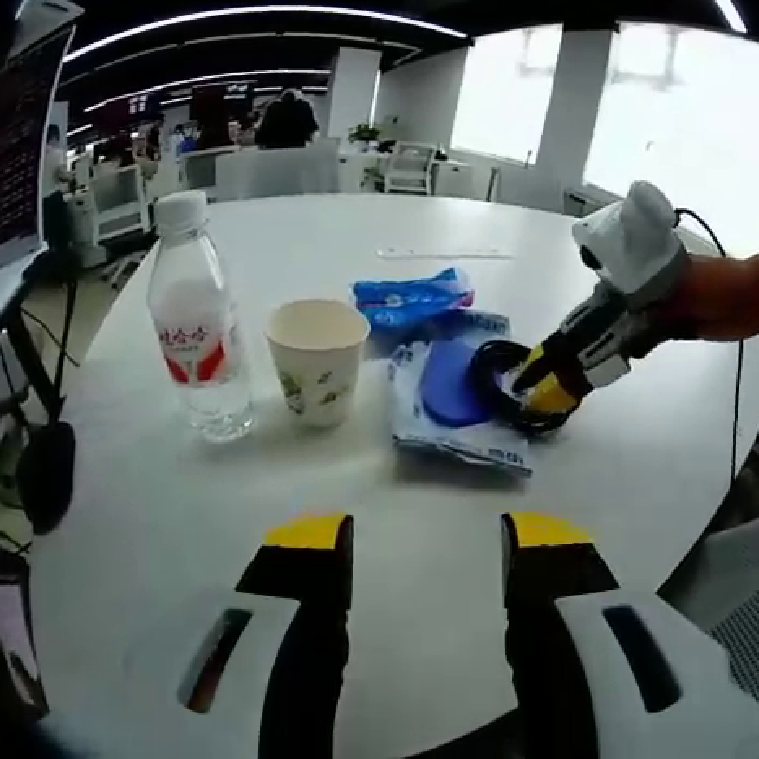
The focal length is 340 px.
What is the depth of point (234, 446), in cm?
22.5
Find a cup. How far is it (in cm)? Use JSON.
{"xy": [314, 335], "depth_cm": 25.2}
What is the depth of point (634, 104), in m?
1.822
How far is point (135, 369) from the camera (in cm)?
25.8
